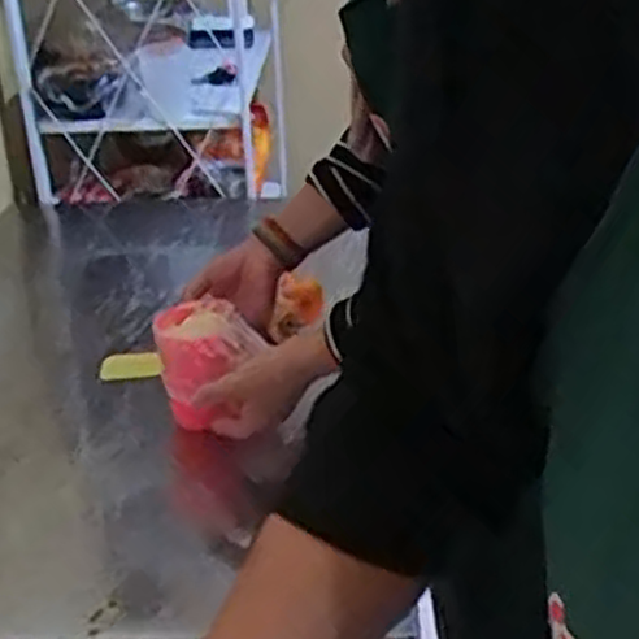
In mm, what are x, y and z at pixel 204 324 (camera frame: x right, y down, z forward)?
(-111, 4, 949)

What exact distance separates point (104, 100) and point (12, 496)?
32.08 inches

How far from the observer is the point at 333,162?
994 mm

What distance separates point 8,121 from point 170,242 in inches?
15.27

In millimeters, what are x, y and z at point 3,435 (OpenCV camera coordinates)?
(-322, 117, 1012)

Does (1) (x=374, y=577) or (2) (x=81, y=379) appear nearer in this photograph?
(1) (x=374, y=577)

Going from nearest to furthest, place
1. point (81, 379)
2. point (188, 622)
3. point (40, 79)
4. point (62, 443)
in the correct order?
point (188, 622) → point (62, 443) → point (81, 379) → point (40, 79)

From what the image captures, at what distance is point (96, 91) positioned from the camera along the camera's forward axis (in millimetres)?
1523

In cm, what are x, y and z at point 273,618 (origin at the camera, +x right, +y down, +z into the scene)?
(-2.0, 12.9, 42.7)

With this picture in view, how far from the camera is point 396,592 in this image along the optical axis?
0.441 metres

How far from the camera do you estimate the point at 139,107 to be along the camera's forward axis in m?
1.597

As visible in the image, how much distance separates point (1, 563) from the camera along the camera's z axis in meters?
0.813

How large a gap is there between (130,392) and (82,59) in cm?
76.4

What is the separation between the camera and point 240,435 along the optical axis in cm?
91.8

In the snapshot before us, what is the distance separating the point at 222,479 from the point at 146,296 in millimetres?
446

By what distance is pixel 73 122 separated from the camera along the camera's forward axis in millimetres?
1536

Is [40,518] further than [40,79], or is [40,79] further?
[40,79]

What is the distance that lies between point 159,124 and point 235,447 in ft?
2.930

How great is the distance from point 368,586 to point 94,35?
143.3 cm

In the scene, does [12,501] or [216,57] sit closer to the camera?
[12,501]

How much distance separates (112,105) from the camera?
154.5cm

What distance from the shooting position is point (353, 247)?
1221mm

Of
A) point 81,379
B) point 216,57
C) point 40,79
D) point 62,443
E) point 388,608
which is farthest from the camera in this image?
point 216,57
